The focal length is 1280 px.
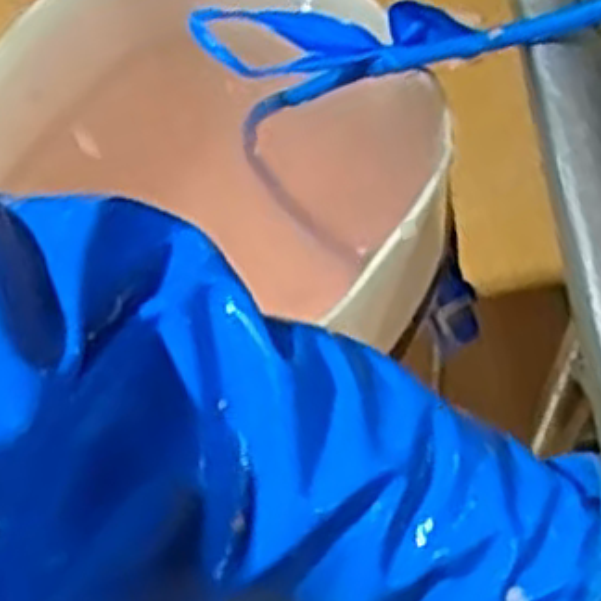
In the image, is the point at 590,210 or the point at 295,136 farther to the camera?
the point at 295,136

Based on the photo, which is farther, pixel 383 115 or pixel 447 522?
pixel 383 115

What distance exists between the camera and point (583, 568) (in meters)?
0.377

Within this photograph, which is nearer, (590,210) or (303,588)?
(303,588)

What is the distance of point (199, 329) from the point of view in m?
0.349

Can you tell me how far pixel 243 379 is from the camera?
350 mm

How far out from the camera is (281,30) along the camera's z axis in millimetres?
764

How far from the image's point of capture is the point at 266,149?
0.848m

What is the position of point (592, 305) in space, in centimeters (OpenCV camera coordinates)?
(14.1, 0.2, 61.7)

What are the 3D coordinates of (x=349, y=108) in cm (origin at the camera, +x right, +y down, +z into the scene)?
(3.2, -12.5, 82.8)

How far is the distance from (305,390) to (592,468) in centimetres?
11.8

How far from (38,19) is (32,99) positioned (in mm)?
57

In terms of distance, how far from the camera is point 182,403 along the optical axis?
13.56 inches

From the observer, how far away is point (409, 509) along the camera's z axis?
361 mm

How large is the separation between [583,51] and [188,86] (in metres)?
0.320

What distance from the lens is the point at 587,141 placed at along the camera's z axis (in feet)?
2.219

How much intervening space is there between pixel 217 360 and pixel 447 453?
0.236 ft

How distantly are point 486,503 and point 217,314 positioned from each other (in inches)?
3.75

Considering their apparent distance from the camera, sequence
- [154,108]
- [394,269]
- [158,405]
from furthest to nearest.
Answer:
1. [154,108]
2. [394,269]
3. [158,405]

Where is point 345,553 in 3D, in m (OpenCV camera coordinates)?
(0.013, 0.070, 0.362)

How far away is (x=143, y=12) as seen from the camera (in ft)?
2.870

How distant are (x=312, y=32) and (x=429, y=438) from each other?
443mm

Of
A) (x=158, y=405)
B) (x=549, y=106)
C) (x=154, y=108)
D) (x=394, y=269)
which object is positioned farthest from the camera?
(x=154, y=108)
